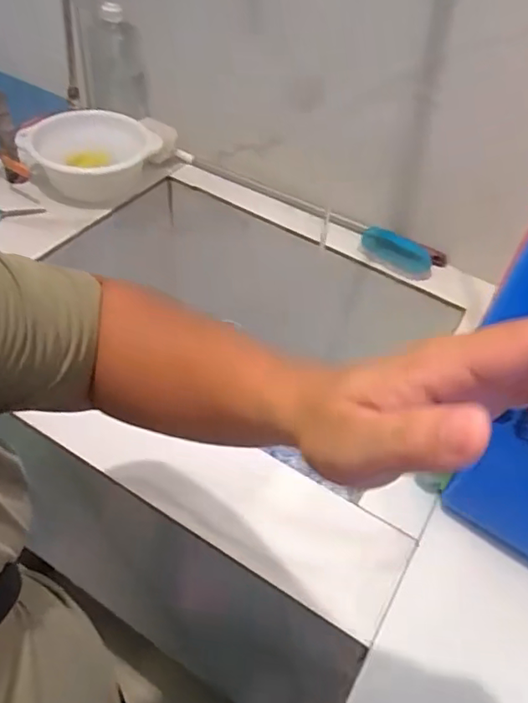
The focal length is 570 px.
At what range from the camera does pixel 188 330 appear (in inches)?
14.44

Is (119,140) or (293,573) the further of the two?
(119,140)

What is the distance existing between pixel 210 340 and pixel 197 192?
0.755 m

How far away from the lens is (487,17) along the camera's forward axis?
0.678m

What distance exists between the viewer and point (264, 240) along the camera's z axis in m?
1.011

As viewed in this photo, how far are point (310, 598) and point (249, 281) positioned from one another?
617mm

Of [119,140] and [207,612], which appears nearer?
[207,612]

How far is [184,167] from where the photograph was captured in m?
1.071

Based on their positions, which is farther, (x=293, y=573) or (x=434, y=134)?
(x=434, y=134)

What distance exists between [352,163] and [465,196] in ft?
0.645

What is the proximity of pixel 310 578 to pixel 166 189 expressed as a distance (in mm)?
751

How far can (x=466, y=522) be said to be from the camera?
2.052 ft

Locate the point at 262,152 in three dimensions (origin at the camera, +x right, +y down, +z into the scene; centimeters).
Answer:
(-0.3, -35.0, 101.0)

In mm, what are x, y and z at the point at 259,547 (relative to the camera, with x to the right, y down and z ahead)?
(-4, 206, 595)

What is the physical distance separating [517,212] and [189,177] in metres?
0.579

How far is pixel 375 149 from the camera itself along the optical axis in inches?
36.34

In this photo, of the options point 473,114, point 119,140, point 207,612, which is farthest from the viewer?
point 119,140

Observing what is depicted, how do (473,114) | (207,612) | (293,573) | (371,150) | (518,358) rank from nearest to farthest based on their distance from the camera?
1. (518,358)
2. (293,573)
3. (207,612)
4. (473,114)
5. (371,150)

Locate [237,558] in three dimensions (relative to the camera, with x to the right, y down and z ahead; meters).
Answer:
(-0.028, 0.217, 0.591)

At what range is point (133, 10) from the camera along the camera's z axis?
95.3cm

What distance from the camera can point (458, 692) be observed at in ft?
1.667

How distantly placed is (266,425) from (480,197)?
806 mm

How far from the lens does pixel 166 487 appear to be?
0.628m
